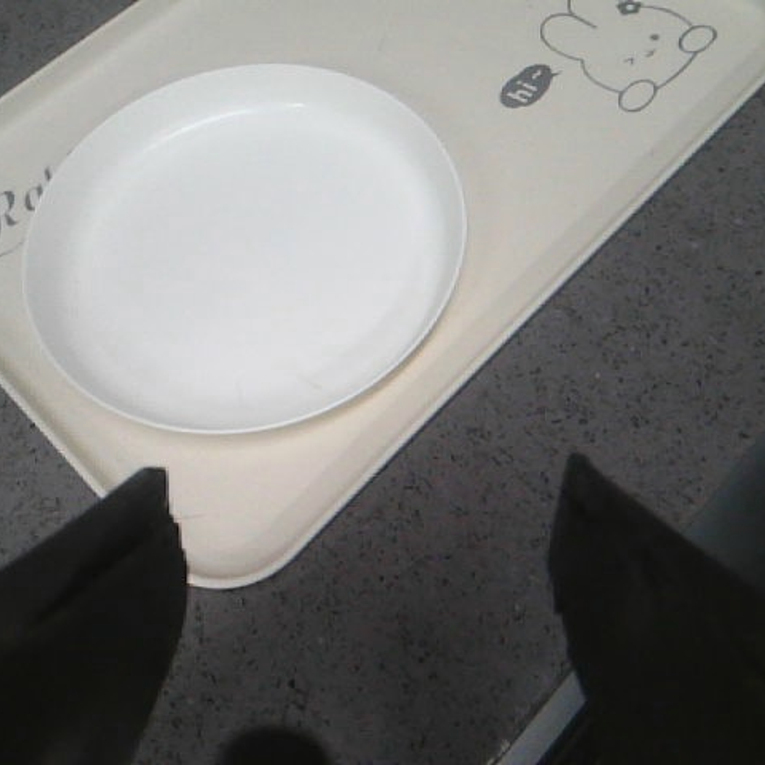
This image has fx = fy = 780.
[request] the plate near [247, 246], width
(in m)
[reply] around 0.187 meters
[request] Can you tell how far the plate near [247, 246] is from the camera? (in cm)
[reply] around 34.5 centimeters
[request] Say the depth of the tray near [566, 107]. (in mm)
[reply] around 367 millimeters
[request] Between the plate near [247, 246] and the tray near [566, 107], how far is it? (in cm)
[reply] around 16.2 centimeters
